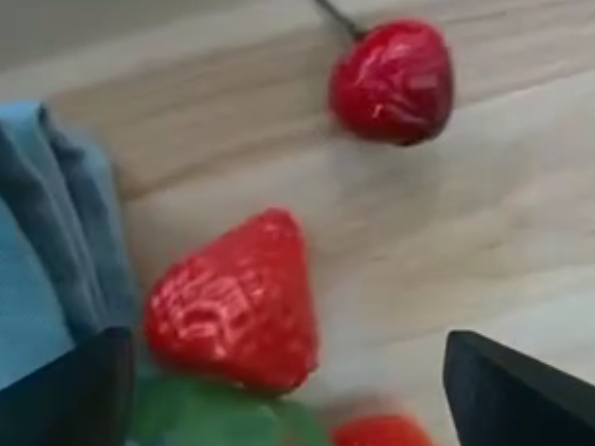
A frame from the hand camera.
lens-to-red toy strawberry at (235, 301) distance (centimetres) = 10.6
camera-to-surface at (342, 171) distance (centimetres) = 12.9
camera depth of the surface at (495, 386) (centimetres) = 9.1
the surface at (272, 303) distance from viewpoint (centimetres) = 10.9
